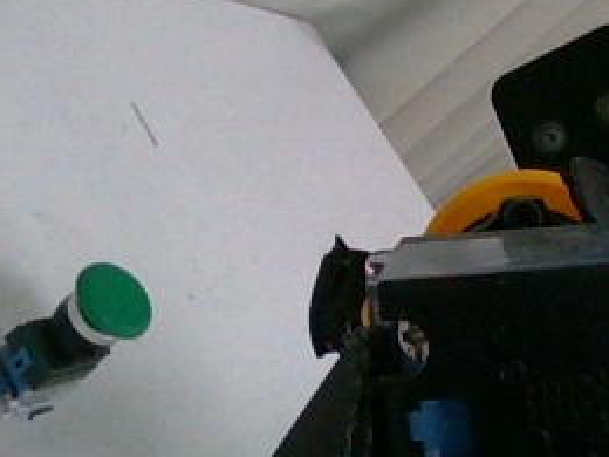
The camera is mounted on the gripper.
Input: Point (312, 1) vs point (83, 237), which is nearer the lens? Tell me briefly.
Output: I'd say point (83, 237).
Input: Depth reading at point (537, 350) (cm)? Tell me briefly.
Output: Depth: 9 cm.
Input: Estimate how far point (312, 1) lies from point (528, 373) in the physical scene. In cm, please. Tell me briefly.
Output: Looks like 87 cm.
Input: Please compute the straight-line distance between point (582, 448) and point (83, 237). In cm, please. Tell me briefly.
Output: Around 49 cm, point to point.
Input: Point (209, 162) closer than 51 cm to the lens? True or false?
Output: False.
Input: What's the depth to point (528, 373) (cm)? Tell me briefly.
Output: About 9 cm.
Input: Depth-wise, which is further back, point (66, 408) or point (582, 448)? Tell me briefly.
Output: I'd go with point (66, 408).
